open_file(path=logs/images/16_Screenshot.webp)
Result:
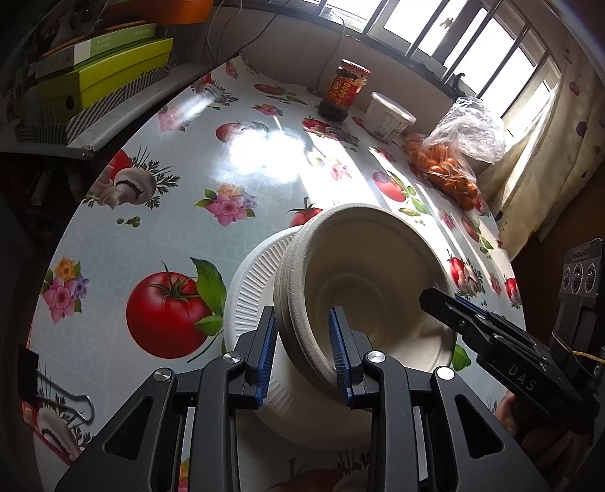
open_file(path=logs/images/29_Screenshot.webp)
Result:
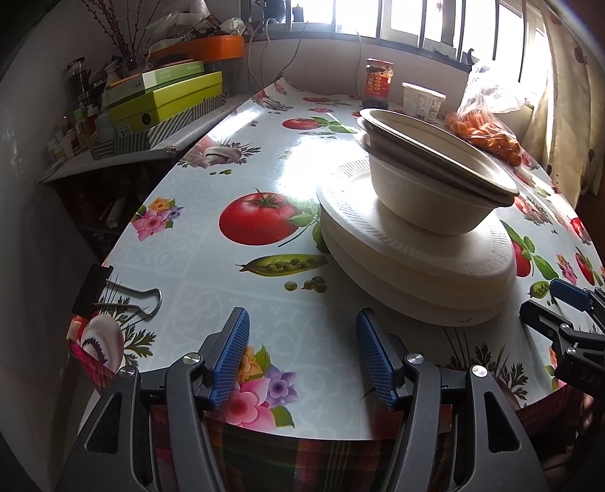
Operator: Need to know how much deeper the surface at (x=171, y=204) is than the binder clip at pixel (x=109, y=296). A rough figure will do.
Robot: About 0.07 m.
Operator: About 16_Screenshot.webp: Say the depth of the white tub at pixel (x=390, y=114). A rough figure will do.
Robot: About 0.41 m.
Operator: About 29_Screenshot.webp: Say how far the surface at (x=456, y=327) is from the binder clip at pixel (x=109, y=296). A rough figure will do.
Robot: About 0.24 m.
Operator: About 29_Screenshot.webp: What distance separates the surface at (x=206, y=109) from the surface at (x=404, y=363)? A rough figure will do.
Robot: About 0.61 m.
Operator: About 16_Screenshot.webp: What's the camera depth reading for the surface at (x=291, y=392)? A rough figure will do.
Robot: About 0.12 m.
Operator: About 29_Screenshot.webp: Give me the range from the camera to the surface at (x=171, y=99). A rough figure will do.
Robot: About 0.33 m.
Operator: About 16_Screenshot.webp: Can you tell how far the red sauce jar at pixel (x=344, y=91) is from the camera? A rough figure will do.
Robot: About 0.37 m.
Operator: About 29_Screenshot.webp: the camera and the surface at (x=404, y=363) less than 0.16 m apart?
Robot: Yes.
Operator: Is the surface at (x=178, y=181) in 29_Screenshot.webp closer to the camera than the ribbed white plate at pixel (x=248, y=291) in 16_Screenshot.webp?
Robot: No.
